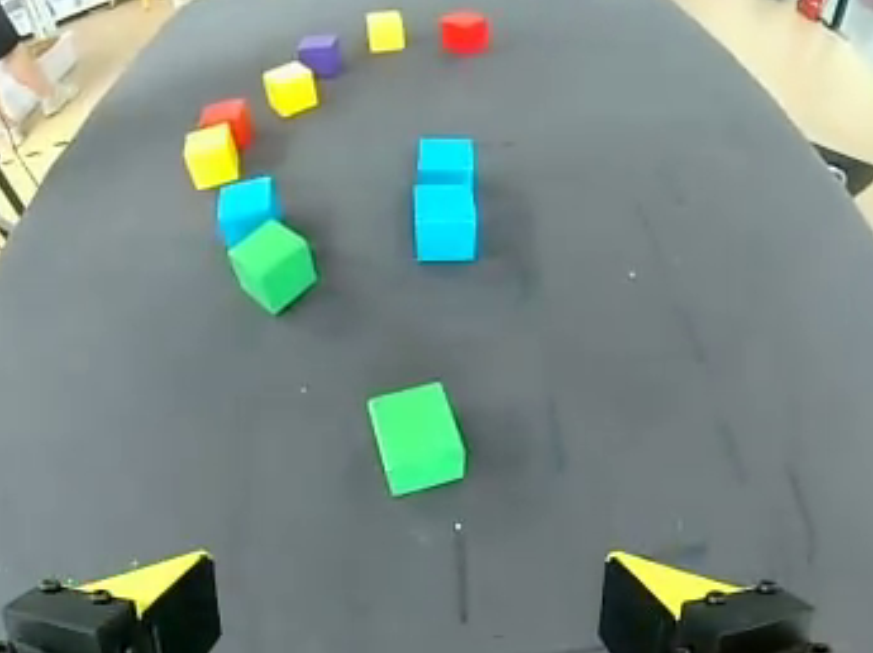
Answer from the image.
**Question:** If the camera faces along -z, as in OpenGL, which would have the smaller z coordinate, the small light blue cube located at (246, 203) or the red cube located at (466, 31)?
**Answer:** the red cube

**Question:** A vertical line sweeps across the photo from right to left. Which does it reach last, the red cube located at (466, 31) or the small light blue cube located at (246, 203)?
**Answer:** the small light blue cube

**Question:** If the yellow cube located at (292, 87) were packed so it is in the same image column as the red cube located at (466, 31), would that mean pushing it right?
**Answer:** yes

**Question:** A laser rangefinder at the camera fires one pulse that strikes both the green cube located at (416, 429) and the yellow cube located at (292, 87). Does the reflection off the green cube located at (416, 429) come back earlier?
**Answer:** yes

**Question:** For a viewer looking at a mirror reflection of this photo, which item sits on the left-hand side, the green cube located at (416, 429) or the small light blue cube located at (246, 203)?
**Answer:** the green cube

